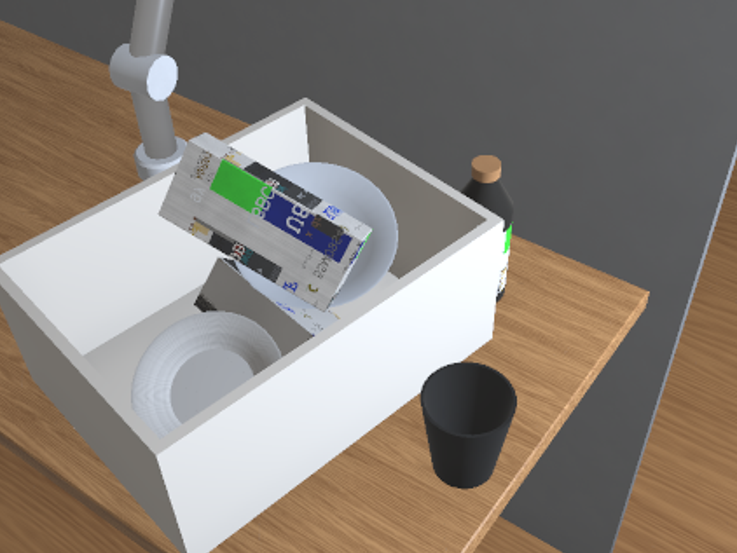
Which is farther away in this picture, the spot at x=191, y=35 or the box at x=262, y=220?

the spot at x=191, y=35

How much distance lies between the spot at x=423, y=103 and the spot at x=442, y=341, point to point?

approximately 51.1 cm

Estimate the camera's range to the spot at x=442, y=341.

approximately 94.5 cm

Does the spot at x=423, y=103 lie farther from the camera than the cup at x=467, y=410?

yes

Find the depth of the spot at x=53, y=361.

approximately 84.8 cm

Would you say the spot at x=179, y=253 lies more than 44 cm from where the camera is?

yes

From the camera, how far is the spot at x=392, y=116?

approximately 140.1 cm

